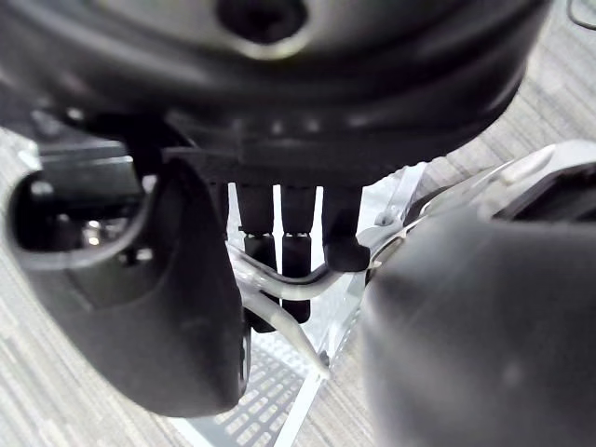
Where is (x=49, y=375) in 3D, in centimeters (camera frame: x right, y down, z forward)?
(-69.6, 40.8, 75.8)

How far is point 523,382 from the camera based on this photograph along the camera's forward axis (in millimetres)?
112

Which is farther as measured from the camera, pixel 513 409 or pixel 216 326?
pixel 513 409

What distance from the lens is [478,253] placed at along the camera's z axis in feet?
0.53

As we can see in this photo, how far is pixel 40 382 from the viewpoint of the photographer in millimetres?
768

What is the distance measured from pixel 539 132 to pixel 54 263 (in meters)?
0.70

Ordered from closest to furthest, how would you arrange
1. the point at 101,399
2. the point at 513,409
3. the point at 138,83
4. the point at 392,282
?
the point at 138,83 < the point at 513,409 < the point at 392,282 < the point at 101,399

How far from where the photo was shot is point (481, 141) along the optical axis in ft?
1.81

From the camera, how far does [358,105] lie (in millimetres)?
50

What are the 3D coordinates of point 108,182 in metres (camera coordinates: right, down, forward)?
(-0.032, -0.007, 0.046)

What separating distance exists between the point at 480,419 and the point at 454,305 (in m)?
0.05

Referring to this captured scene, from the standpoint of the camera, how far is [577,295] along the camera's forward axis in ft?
0.37

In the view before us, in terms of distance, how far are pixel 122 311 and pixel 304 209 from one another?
0.271ft

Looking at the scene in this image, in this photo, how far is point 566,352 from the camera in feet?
0.35

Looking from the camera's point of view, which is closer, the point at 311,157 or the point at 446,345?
the point at 311,157

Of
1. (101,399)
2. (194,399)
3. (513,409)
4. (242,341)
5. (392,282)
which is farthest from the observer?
(101,399)

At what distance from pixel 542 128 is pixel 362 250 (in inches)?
24.21

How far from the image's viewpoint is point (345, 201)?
0.371 feet

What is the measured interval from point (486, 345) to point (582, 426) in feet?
0.14

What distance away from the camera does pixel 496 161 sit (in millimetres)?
546

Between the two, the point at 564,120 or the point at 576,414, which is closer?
the point at 576,414

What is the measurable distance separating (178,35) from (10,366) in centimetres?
122.1

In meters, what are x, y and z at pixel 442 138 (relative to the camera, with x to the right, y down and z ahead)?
(0.031, -0.020, 0.062)
